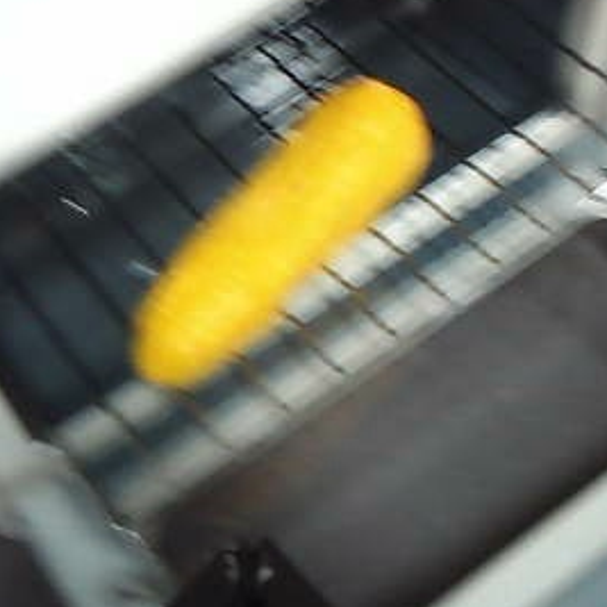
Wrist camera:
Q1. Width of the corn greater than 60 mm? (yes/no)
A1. no

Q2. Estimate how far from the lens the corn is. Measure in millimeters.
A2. 341 mm

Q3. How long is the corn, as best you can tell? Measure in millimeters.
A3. 133 mm

